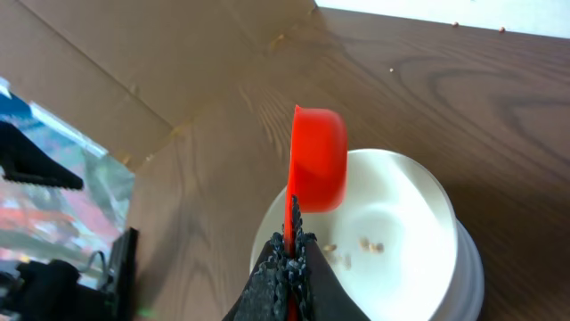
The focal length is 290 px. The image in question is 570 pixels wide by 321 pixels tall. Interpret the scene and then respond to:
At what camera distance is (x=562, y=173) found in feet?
0.81

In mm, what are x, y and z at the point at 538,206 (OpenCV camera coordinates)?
(218, 40, 244)

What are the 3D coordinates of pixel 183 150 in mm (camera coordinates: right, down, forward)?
(-278, -25, 817)

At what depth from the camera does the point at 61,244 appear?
105.8cm

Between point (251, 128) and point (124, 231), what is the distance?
0.38 metres

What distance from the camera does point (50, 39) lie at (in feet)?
2.48

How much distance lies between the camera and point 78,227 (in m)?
1.04

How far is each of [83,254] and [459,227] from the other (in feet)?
4.24

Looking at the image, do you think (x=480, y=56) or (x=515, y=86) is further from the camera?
(x=480, y=56)

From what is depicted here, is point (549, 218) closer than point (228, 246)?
Yes

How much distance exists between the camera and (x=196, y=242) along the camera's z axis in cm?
50.9

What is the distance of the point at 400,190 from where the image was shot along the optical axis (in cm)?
25.6

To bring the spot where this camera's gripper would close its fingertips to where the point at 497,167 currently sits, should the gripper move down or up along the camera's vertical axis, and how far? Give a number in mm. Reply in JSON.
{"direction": "up", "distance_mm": 27}

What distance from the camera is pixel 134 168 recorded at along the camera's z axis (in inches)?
38.88

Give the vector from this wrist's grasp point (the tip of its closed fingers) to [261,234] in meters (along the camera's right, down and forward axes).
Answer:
(-0.019, 0.036, 0.180)

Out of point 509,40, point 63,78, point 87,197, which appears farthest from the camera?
point 87,197

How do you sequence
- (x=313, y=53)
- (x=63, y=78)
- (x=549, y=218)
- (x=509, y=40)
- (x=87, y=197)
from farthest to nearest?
(x=87, y=197)
(x=63, y=78)
(x=313, y=53)
(x=509, y=40)
(x=549, y=218)

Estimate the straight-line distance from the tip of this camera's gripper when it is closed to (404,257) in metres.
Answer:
0.19

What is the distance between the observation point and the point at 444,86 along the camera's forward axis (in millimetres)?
388

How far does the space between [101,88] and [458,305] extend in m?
0.97

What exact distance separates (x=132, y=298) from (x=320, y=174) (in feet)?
1.78

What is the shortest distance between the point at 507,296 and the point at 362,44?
1.648 ft

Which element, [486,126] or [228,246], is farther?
[228,246]

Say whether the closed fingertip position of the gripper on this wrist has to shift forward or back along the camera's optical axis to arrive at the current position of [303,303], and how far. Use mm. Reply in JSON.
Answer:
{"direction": "back", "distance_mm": 32}

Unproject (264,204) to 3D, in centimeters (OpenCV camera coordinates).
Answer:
(-2.9, 7.3, 46.2)

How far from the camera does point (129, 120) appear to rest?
0.91 meters

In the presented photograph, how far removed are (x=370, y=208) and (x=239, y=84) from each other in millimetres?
688
